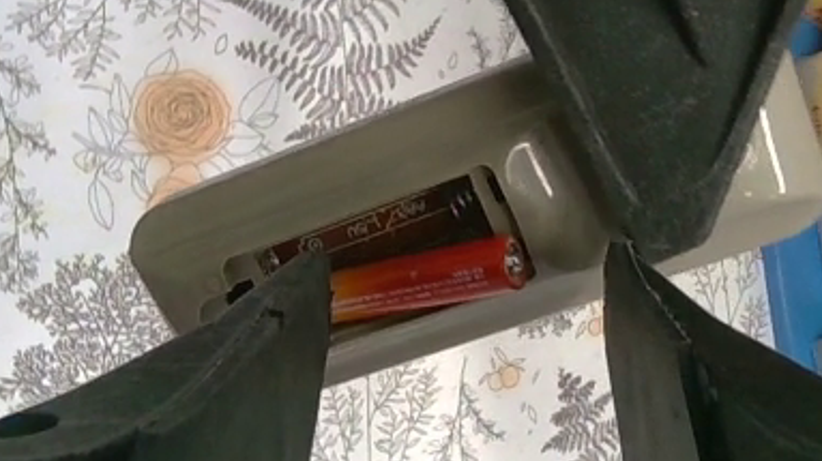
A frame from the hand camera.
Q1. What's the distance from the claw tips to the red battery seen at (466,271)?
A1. 1 millimeter

